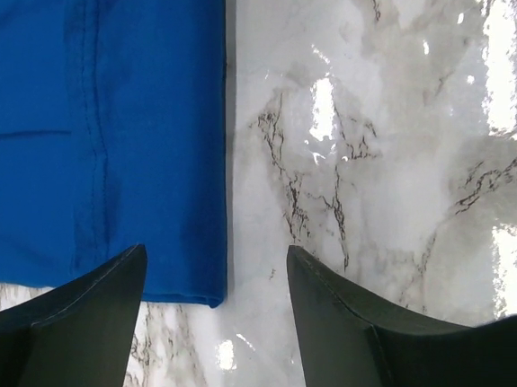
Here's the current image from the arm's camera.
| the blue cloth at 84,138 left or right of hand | left |
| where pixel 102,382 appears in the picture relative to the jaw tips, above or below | below |
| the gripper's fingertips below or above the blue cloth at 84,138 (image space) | below |
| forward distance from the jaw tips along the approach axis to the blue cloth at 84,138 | 7.7 cm |
